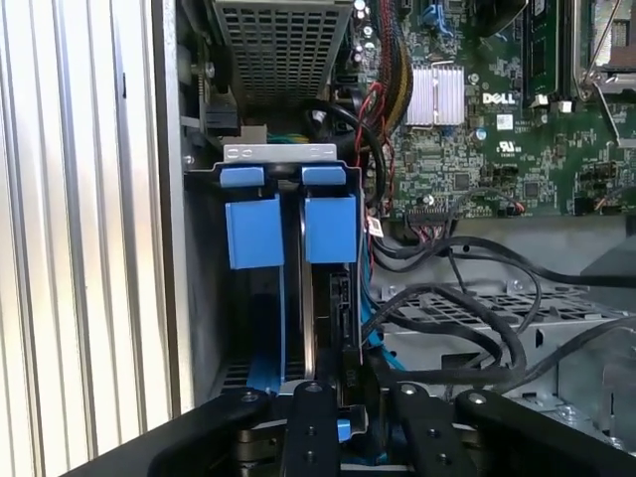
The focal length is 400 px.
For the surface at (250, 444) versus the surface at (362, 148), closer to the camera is the surface at (250, 444).
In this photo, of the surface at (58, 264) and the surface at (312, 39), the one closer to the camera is the surface at (312, 39).
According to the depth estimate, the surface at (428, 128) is 29.6 centimetres from the camera.
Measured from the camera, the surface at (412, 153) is 29.6 centimetres away.
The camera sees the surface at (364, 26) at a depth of 28.3 centimetres.
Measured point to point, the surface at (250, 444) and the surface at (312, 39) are 16.0 centimetres apart.
